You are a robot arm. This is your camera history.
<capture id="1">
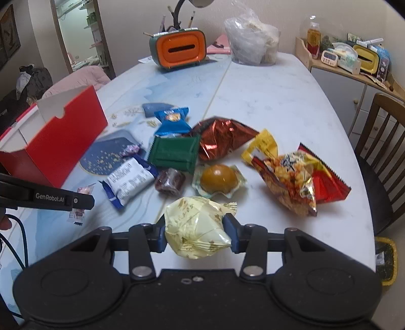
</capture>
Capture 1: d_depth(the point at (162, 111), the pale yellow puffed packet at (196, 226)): 22.8 cm.
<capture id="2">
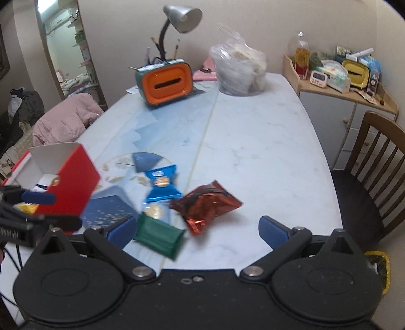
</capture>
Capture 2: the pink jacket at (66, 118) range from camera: 90.6 cm.
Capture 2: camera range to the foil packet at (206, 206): 27.5 cm.
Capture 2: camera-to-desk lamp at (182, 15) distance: 54.4 cm.
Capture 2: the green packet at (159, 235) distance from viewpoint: 27.7 cm.
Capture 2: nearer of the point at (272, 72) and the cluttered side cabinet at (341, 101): The cluttered side cabinet at (341, 101).
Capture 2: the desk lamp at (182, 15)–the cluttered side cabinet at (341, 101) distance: 73.7 cm.
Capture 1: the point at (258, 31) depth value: 50.7 cm.
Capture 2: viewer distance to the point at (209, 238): 28.8 cm.
